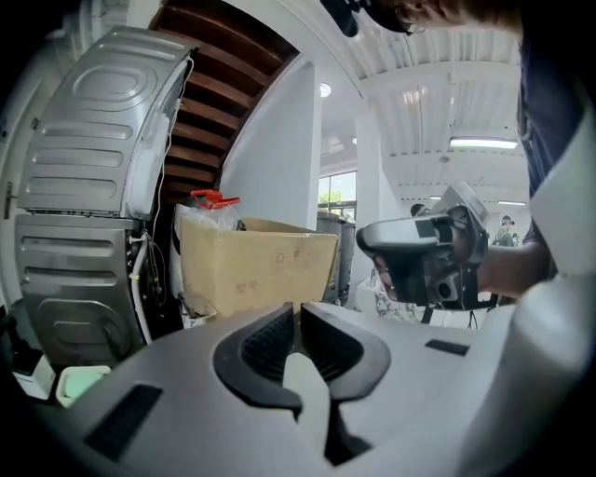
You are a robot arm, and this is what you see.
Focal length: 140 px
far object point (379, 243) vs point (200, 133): point (200, 133)
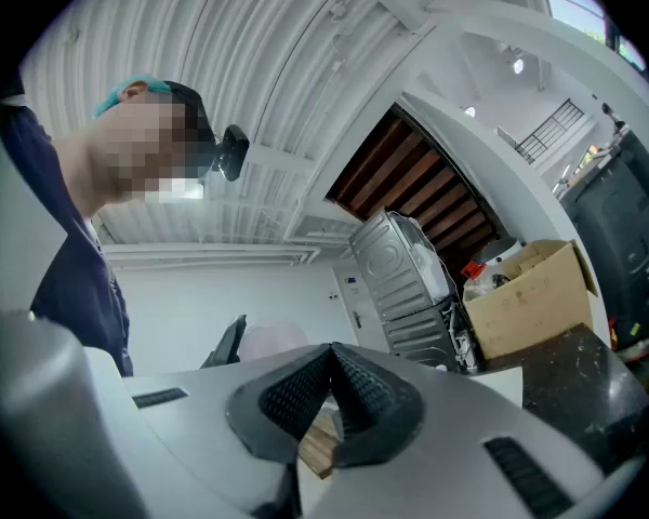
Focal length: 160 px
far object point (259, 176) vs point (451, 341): point (259, 176)
